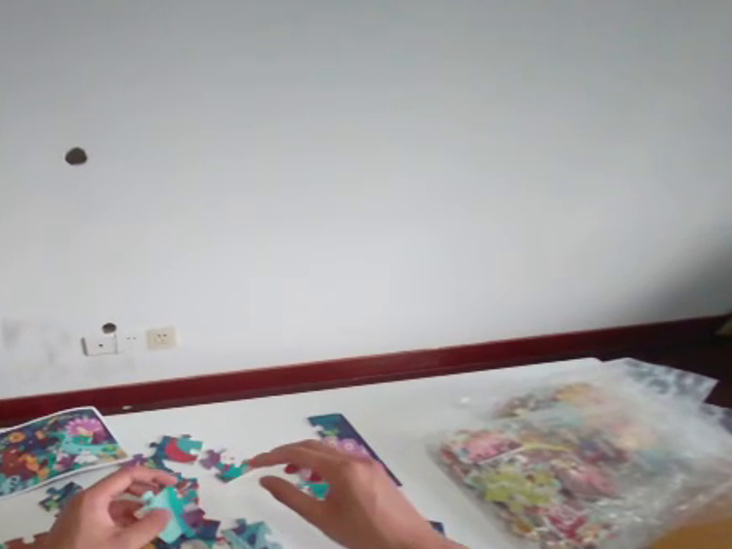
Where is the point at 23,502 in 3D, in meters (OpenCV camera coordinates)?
(-0.307, 0.276, 0.377)

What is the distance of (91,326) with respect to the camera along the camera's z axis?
127.3cm

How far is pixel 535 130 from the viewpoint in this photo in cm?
163.5

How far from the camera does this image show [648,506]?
1.645ft

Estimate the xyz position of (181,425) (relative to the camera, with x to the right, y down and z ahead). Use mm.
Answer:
(-189, 214, 539)

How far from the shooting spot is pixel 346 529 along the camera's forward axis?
1.156 ft

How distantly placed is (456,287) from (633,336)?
2.911 feet

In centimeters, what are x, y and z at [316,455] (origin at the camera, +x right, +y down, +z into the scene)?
(-2.7, 18.1, 39.6)

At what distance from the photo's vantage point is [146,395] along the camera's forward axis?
1.482 m

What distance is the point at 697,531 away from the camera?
486mm

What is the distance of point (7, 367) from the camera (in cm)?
122.9

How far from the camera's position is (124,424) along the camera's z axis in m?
0.522

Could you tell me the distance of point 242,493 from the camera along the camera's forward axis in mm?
453
